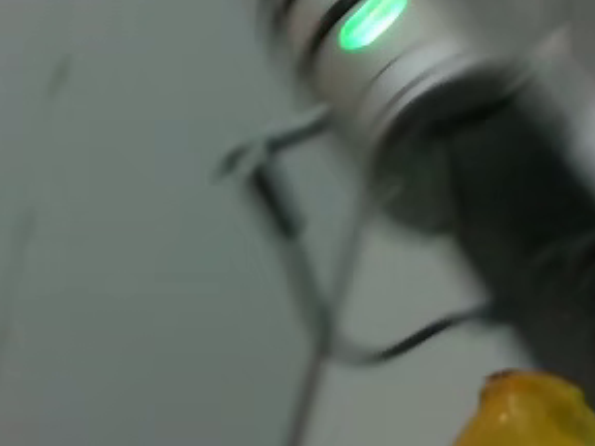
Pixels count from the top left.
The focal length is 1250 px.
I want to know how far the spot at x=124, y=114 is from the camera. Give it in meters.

1.229 meters.

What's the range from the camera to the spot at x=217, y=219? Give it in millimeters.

1262 millimeters.

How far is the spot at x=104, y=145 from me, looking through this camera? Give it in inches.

48.7 inches.

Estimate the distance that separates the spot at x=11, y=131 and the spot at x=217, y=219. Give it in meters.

0.225 meters.

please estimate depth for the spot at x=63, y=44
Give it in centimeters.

120.9 centimeters.

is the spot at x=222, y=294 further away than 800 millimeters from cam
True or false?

True.

